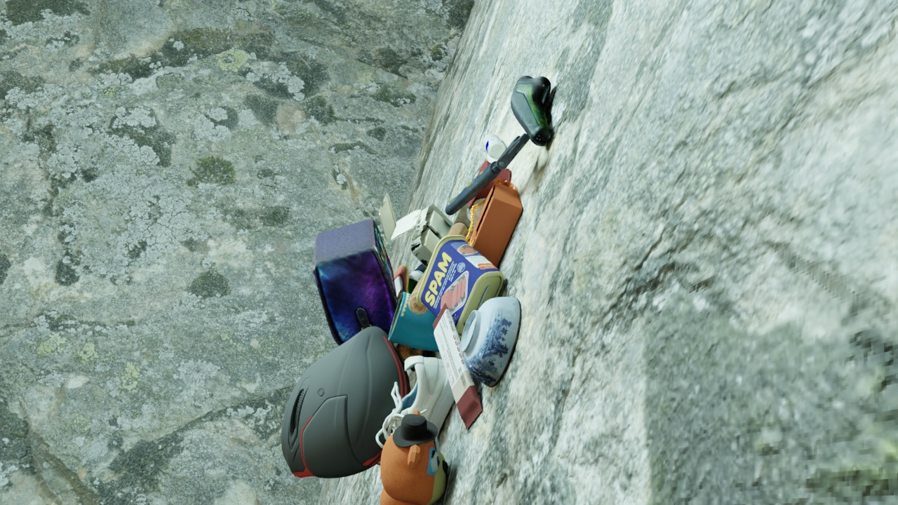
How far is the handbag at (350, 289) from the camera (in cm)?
118.1
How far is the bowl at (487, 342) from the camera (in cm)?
77.8
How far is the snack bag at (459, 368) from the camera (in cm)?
83.5
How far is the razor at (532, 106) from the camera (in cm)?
90.8
